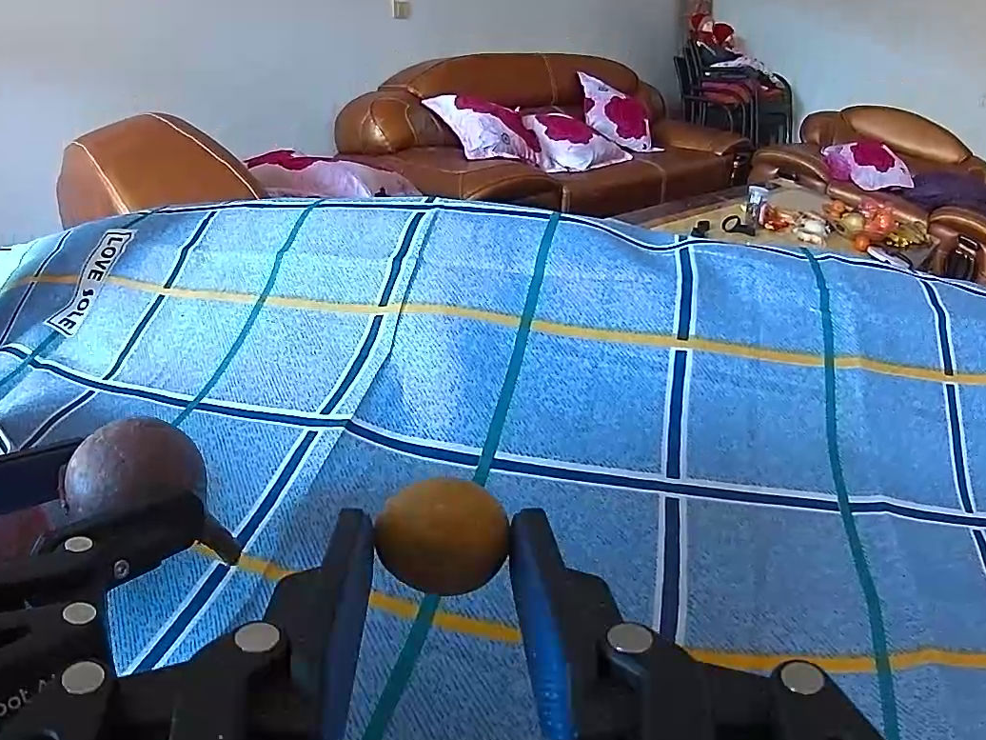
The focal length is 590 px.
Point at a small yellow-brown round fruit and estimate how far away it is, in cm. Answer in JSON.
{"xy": [442, 536], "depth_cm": 11.5}
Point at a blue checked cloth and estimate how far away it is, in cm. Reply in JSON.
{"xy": [791, 450], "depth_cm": 22.1}
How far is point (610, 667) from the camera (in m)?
0.07
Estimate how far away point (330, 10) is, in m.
2.15
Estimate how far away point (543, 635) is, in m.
0.08
